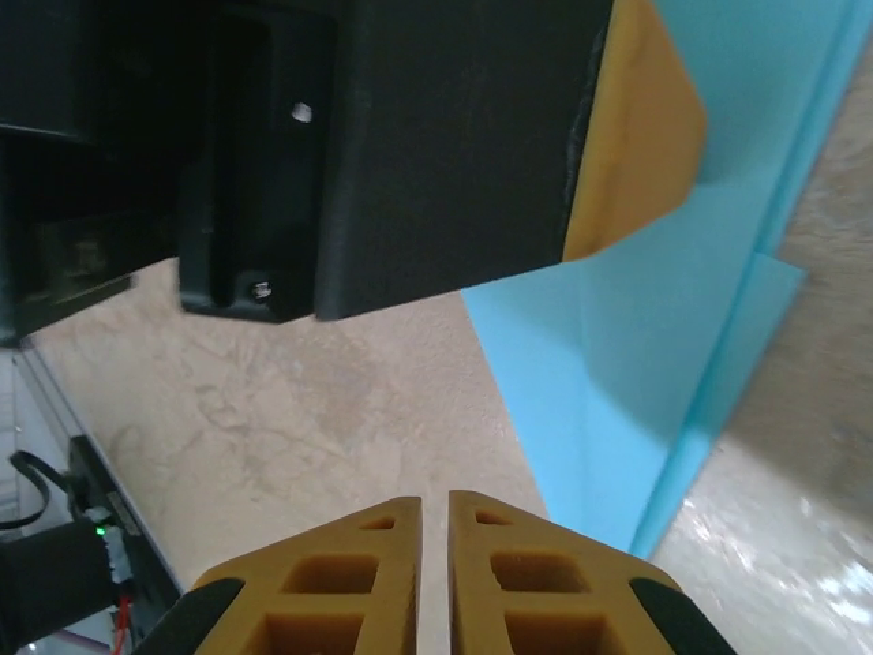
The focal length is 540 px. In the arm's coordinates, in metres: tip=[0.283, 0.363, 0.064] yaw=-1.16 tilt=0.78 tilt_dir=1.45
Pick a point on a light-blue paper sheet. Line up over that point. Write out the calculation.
Light-blue paper sheet: pixel (622, 354)
Where the gripper would land: (572, 446)
Offset right in the picture ≈ 0.012 m
Offset up in the picture ≈ 0.024 m
Picture right, in the arm's axes = (cos(yaw), sin(yaw)) = (cos(-1.16), sin(-1.16)) = (0.399, -0.917)
Picture up, in the arm's axes = (-sin(yaw), cos(yaw)) = (0.917, 0.399)
Move = offset right * picture right + offset up * picture up = 0.012 * (0.399, -0.917) + 0.024 * (0.917, 0.399) = (0.027, -0.001) m
Target = tip + move = (0.283, 0.363) + (0.027, -0.001) = (0.310, 0.362) m
Distance to move = sqrt(0.027^2 + (-0.001)^2) = 0.027 m
Lined up already (within 0.02 m)? 0.027 >= 0.02, so no
